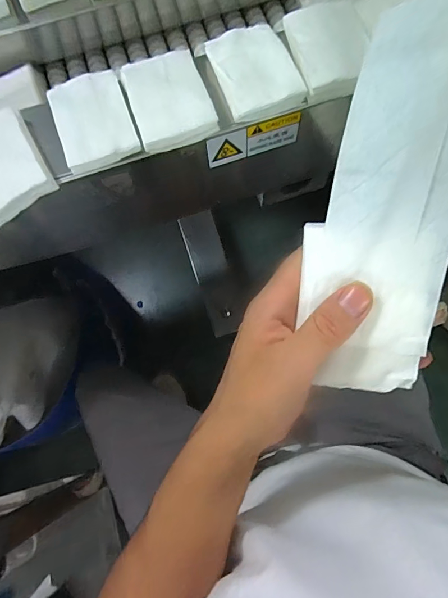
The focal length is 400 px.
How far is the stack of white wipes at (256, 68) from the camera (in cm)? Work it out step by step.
Opposite edges: (238, 28), (274, 115)
Real size: about 9.4 cm
Apparent size = sqrt((274 - 238)^2 + (115 - 28)^2) = 94 px
Depth = focal length * real size / apparent size = 400 * 9.4 / 94 = 40.0 cm
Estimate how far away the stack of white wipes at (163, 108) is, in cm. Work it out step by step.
Opposite edges: (156, 55), (187, 145)
Real size: about 9.4 cm
Apparent size = sqrt((187 - 156)^2 + (145 - 55)^2) = 95 px
Depth = focal length * real size / apparent size = 400 * 9.4 / 95 = 39.6 cm
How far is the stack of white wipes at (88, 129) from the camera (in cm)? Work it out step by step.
Opposite edges: (78, 76), (109, 165)
Real size: about 9.2 cm
Apparent size = sqrt((109 - 78)^2 + (165 - 76)^2) = 94 px
Depth = focal length * real size / apparent size = 400 * 9.2 / 94 = 39.1 cm
